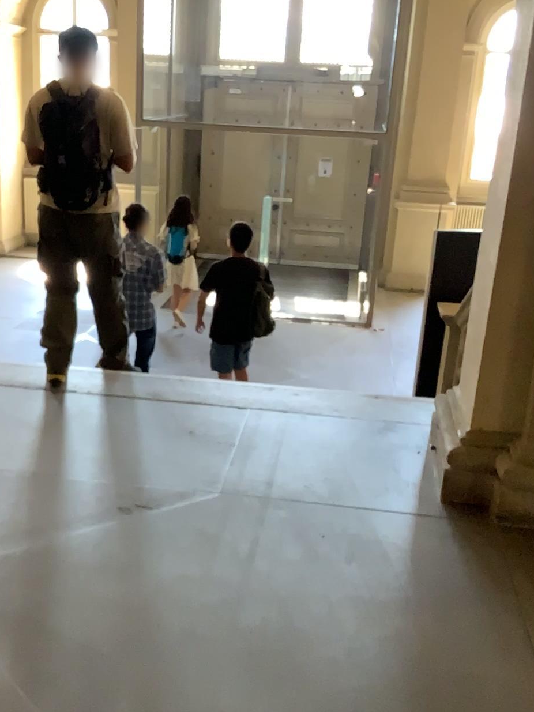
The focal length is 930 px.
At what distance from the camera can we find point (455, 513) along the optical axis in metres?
3.47

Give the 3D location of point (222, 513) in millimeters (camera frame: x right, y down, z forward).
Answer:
(-162, 572, 3364)

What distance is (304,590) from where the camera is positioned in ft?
9.42

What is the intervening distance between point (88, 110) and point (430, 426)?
2193 mm

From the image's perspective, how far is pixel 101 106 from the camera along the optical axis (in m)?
4.51

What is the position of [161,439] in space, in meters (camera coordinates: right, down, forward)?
(-0.46, 0.36, 4.01)

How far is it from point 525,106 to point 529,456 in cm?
123

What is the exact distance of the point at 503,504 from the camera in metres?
3.43

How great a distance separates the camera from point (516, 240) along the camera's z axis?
3361 millimetres

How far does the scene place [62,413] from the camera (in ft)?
13.9

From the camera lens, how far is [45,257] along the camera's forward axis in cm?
472

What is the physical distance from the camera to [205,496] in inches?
138

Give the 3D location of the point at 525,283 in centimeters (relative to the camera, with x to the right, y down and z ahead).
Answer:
(91, -25, 337)

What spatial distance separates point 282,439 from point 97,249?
1.44 meters

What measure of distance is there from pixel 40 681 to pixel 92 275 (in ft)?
9.01

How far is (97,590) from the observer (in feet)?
9.15
